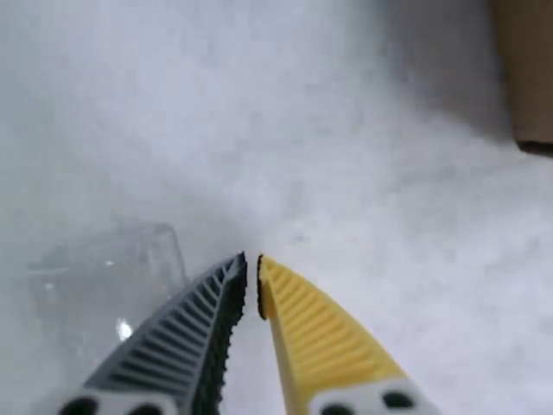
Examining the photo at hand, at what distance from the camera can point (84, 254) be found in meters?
0.14

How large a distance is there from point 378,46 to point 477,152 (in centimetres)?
4.6

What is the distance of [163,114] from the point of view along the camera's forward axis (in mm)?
131

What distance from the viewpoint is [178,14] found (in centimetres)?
12.6

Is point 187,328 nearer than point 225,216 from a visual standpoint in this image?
Yes

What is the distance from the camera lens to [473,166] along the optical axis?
0.12 m

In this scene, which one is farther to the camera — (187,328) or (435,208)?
(435,208)

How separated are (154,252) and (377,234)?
78 mm

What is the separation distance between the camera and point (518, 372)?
134mm

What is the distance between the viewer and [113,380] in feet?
0.25

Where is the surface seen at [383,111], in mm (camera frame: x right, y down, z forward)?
(34, -31, 125)

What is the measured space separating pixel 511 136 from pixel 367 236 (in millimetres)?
54

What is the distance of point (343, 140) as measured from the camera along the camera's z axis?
0.13m

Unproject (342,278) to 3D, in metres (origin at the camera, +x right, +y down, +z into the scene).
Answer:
(0.022, 0.024, 0.134)

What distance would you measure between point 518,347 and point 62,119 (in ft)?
0.57

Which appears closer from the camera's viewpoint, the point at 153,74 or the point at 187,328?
the point at 187,328

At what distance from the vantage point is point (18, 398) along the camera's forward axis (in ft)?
0.49
